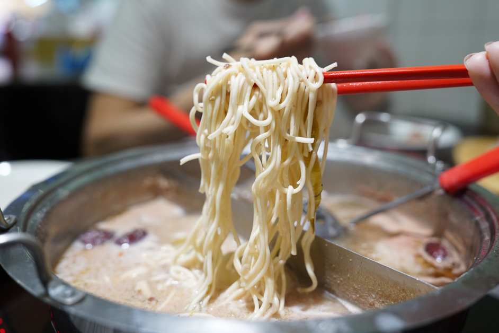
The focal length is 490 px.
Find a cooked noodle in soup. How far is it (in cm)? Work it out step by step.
Pixel: (213, 243)
Edges: (162, 309), (319, 67)
Size in pixels = sqrt((319 - 162)^2 + (309 - 67)^2) = 288 px
Actual size ≈ 17.0 cm
Distance = focal length * actual size / size in pixels = 490 * 17.0 / 288 = 28.9 cm
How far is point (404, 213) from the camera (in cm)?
40.3
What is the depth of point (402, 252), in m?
0.358
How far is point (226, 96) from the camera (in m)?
0.282
